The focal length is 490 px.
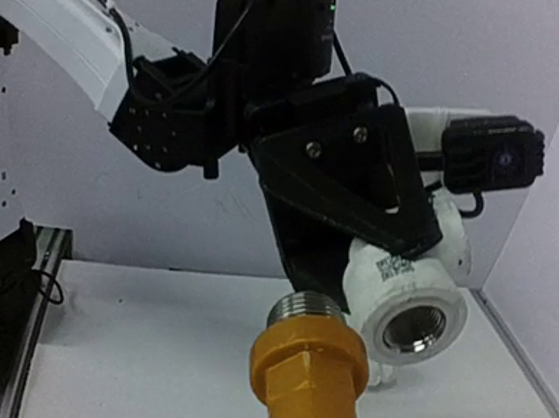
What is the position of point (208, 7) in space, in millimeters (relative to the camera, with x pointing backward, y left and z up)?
(-584, 92, 252)

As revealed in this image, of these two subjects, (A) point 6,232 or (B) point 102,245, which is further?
(B) point 102,245

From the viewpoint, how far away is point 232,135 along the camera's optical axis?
311 mm

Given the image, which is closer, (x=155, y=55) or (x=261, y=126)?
(x=261, y=126)

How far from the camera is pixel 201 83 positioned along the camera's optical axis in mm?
297

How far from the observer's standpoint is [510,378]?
66.5cm

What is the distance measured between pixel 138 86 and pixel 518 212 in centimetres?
73.2

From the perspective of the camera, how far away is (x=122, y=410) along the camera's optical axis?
1.670 ft

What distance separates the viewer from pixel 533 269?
758 millimetres

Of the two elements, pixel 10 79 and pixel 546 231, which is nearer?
pixel 10 79

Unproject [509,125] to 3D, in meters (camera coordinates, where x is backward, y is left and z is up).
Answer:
(-0.229, -0.116, 0.043)

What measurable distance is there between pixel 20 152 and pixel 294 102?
577 mm

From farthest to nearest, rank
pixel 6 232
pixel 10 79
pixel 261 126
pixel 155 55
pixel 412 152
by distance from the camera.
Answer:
1. pixel 10 79
2. pixel 6 232
3. pixel 155 55
4. pixel 261 126
5. pixel 412 152

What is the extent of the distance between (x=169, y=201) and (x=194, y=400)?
296 mm

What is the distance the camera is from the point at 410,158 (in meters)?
0.18

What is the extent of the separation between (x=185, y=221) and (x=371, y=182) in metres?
0.56

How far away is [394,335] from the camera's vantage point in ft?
0.52

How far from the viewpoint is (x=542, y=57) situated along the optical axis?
0.67m

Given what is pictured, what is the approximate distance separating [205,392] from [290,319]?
1.631 ft

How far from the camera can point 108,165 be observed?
0.68 metres

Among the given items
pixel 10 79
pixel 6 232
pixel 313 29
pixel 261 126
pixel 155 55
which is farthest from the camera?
pixel 10 79

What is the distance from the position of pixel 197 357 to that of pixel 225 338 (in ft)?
0.18

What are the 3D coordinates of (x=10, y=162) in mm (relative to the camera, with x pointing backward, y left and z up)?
(-461, 280, 48)
